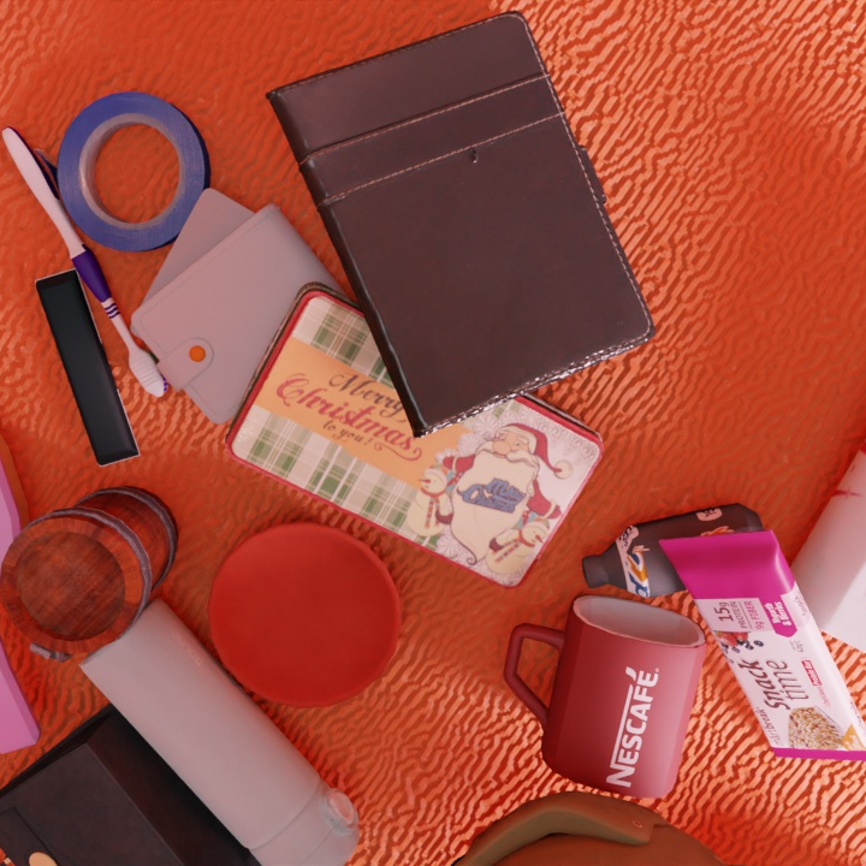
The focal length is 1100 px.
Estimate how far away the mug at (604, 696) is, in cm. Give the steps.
Edge pixels: (608, 596), (608, 792)
Real span ≈ 12.1 cm
Apparent span = 792 - 596 = 196 px
Distance = focal length · real span / apparent span = 1100 · 12.1 / 196 = 67.9 cm
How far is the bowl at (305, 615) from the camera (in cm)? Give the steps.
Edge pixels: (207, 615), (401, 615)
Real span ≈ 12.4 cm
Apparent span = 401 - 207 = 194 px
Distance = focal length · real span / apparent span = 1100 · 12.4 / 194 = 70.3 cm
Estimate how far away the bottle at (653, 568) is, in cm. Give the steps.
Edge pixels: (582, 572), (764, 529)
Real span ≈ 11.5 cm
Apparent span = √((764 - 582)² + (572 - 529)²) = 187 px
Distance = focal length · real span / apparent span = 1100 · 11.5 / 187 = 67.6 cm
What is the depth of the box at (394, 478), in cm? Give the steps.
Edge pixels: (266, 357), (566, 514)
Real span ≈ 20.3 cm
Apparent span = √((566 - 266)² + (514 - 357)²) = 339 px
Distance = focal length · real span / apparent span = 1100 · 20.3 / 339 = 65.9 cm
